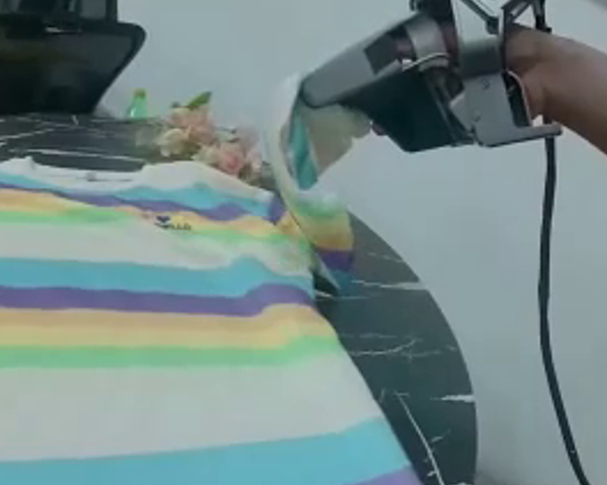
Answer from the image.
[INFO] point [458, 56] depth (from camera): 22.3 centimetres.
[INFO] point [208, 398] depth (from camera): 18.5 centimetres.
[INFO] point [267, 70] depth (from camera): 104.1 centimetres.
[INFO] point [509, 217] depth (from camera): 71.2 centimetres.
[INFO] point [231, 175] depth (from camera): 45.2 centimetres.
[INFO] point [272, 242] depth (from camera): 35.9 centimetres.
